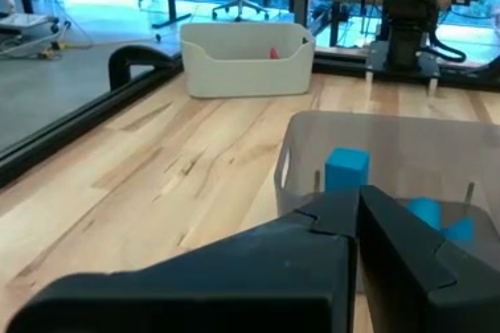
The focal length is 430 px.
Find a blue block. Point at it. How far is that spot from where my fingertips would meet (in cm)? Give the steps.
Where the fingertips would meet: pixel (354, 206), depth ~ 11.0 cm
Blue block: pixel (347, 164), depth ~ 33.0 cm
Forward = object depth - fingertip depth = 33.0 - 11.0 = 22.0 cm
Right of the fingertips ~ 1.5 cm
Down from the fingertips ~ 0.6 cm
Straight-line distance = sqrt(forward**2 + right**2 + down**2) = sqrt(22.0**2 + 1.5**2 + 0.6**2) = 22.1 cm
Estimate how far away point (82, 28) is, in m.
3.895
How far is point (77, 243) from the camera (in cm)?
33.0
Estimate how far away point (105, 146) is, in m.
0.471
